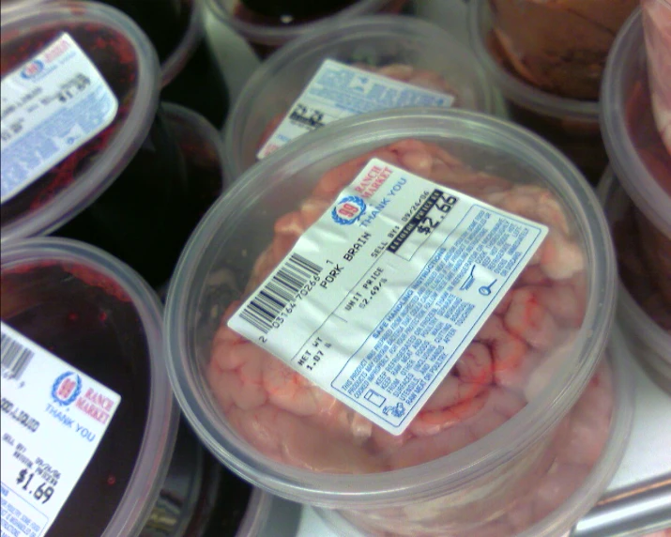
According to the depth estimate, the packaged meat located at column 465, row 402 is 22.1 centimeters from the camera.
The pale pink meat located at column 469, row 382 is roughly 9.6 centimeters across.
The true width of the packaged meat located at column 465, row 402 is 11.5 centimeters.
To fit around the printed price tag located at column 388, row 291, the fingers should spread 6.7 centimeters.
